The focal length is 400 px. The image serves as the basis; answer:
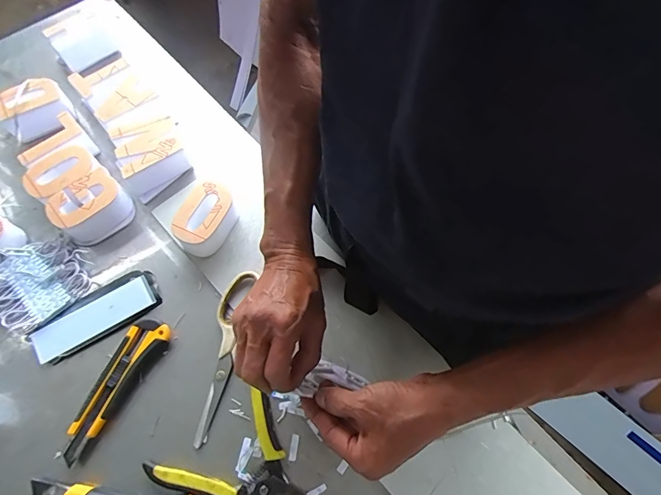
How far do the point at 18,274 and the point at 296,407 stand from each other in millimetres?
366

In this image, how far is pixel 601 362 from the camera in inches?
11.32

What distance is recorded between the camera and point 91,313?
18.45 inches

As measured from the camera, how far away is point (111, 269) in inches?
19.57

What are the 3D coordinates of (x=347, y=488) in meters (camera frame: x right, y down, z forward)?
(0.018, 0.244, 0.408)

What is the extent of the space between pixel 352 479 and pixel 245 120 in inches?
53.51

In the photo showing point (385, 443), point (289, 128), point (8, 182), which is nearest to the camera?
point (385, 443)

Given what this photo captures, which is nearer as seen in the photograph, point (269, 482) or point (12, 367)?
point (269, 482)

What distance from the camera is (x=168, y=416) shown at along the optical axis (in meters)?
0.435

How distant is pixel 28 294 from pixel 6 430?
0.147m

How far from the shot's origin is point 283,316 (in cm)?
34.1

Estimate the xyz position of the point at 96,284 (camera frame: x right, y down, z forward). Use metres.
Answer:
(-0.282, 0.044, 0.486)

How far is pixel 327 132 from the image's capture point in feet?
1.097

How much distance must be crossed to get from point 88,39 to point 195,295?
0.461m

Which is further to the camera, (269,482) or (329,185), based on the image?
(269,482)

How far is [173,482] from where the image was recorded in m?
0.397

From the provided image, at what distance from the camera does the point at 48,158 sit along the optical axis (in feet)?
1.679

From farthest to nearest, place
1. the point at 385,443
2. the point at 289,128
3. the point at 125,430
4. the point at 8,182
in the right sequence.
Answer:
1. the point at 8,182
2. the point at 125,430
3. the point at 289,128
4. the point at 385,443

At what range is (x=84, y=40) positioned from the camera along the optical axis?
0.623 metres

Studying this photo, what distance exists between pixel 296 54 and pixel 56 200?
1.128 feet

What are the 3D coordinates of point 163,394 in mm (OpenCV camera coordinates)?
(-184, 163, 445)

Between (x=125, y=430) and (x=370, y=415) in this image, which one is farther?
(x=125, y=430)

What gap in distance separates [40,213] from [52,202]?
0.194 feet
